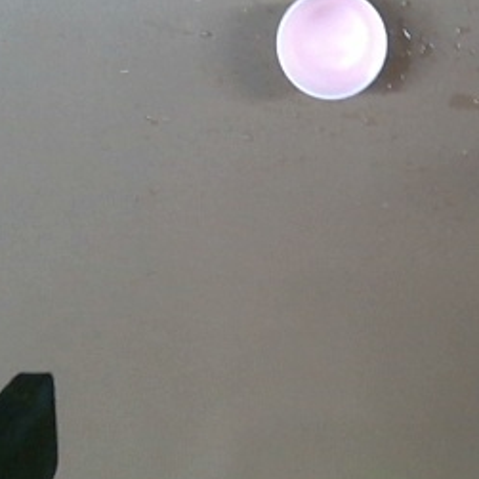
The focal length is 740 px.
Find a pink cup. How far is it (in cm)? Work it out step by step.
Position in the image: (329, 33)
Edge pixels: (277, 44), (386, 44)
Size in pixels = 386 − 277 = 109 px
True size ≈ 7.6 cm
Distance = focal length × true size / size in pixels = 740 × 7.6 / 109 = 51.6 cm
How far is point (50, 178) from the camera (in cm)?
62.7
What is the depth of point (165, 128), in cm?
61.6
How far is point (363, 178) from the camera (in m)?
0.62
